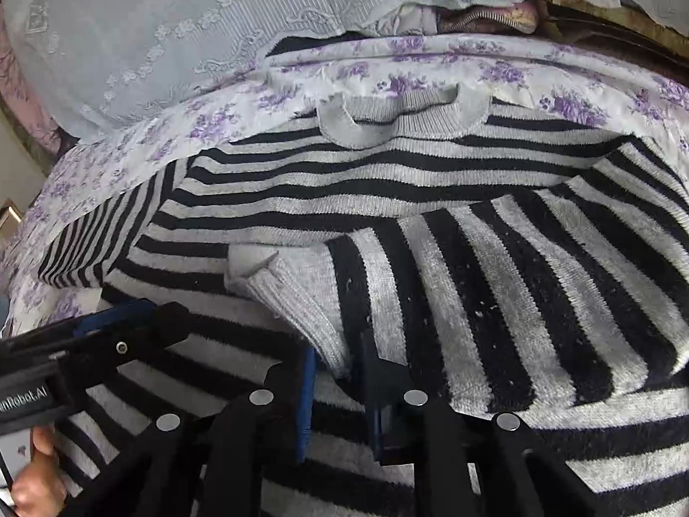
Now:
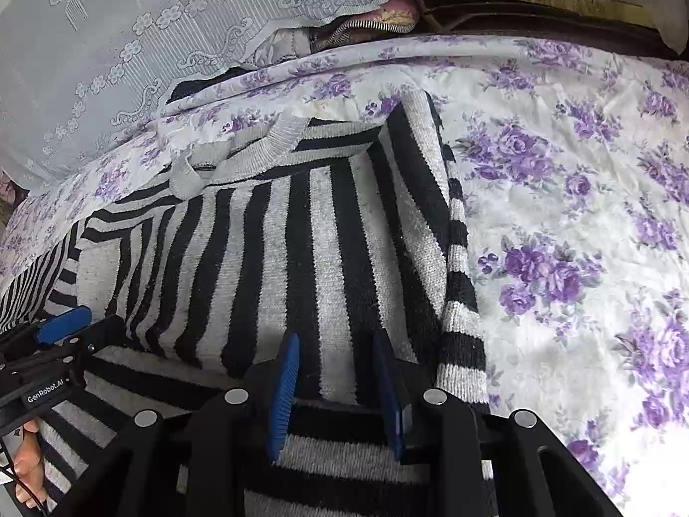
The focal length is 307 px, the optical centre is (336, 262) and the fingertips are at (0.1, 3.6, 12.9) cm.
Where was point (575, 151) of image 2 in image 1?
out of view
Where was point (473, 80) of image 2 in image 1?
[623, 101]
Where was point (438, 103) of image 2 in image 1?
[602, 115]
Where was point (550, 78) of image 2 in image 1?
[671, 113]
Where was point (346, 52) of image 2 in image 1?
[511, 43]
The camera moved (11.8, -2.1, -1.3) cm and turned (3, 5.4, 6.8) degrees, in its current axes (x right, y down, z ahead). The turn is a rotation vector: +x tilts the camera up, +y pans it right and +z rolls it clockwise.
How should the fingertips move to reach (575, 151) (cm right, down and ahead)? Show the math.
Same point in image 1: out of view, so can't triangulate
Estimated depth ≈ 15.2 cm
Right of the camera ≈ 16.4 cm
Down from the camera ≈ -7.6 cm
From the fingertips = (right, down, depth) − fingertips = (16.4, -7.6, 15.2) − (0.1, 3.6, 12.9) = (16.3, -11.2, 2.3) cm
Between the fingers? no
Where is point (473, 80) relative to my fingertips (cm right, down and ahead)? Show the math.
Same point in image 1: (623, 101)
Lens distortion: too large to triangulate
Estimated depth ≈ 20.0 cm
Right of the camera ≈ 11.3 cm
Down from the camera ≈ -14.9 cm
From the fingertips = (right, down, depth) − fingertips = (11.3, -14.9, 20.0) − (0.1, 3.6, 12.9) = (11.2, -18.5, 7.1) cm
Between the fingers? no
